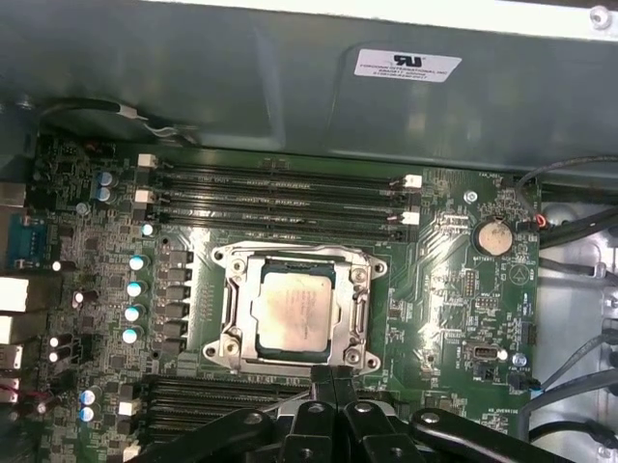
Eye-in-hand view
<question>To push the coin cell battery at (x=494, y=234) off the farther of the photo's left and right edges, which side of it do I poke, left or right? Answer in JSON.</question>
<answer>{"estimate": "right"}</answer>
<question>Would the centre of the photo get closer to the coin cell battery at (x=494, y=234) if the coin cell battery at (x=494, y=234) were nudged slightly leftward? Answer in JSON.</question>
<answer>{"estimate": "yes"}</answer>
